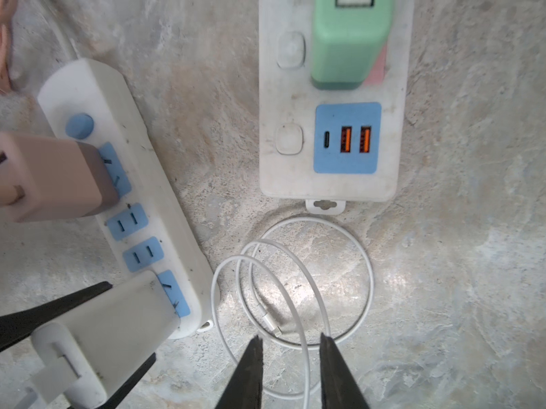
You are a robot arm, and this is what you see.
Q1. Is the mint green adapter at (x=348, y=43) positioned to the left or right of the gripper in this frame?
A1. right

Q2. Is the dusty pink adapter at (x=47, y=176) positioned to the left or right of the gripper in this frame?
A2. left

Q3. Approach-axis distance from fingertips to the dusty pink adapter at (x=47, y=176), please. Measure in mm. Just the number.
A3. 65

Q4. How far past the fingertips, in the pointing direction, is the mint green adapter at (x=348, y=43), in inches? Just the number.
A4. 1.3

